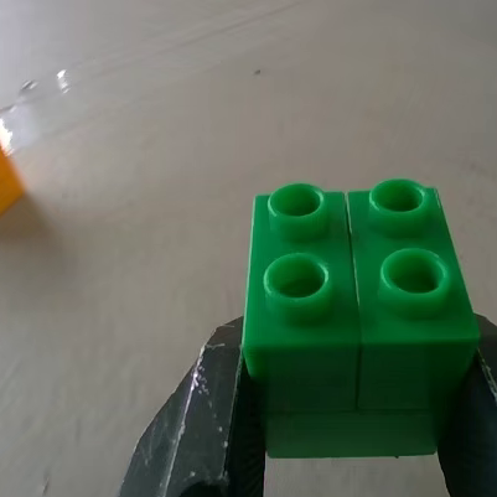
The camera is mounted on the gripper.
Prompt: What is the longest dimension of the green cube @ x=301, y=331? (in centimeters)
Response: Maybe 3.9 centimeters.

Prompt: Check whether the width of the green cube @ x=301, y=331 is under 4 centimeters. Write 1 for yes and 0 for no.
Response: 1

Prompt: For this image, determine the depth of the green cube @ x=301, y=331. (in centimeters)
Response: Looks like 6.9 centimeters.

